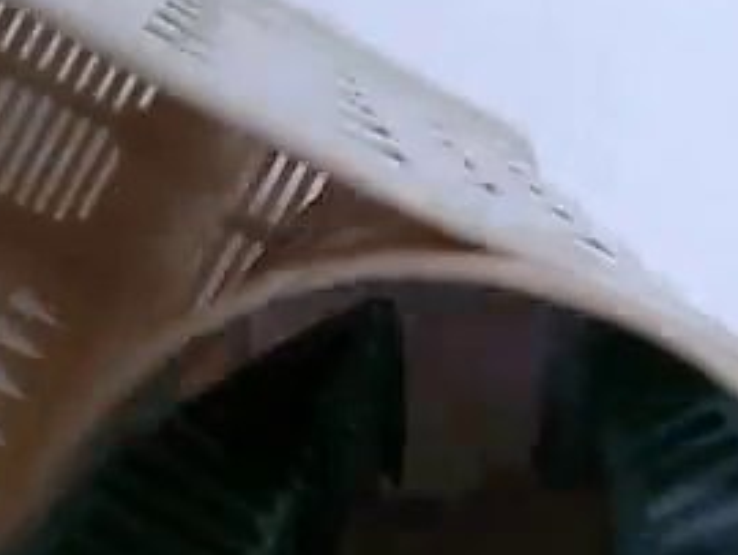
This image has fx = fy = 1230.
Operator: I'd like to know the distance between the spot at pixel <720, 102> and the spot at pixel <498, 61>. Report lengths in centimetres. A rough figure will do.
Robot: 6 cm
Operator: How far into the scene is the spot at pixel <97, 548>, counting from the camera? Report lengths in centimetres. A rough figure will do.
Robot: 10 cm
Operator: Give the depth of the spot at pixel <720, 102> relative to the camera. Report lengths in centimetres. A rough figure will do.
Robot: 32 cm
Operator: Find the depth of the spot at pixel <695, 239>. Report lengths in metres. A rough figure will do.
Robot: 0.31 m
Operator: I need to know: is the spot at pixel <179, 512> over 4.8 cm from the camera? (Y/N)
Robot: Y
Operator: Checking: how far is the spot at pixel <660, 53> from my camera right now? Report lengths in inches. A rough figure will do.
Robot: 12 in
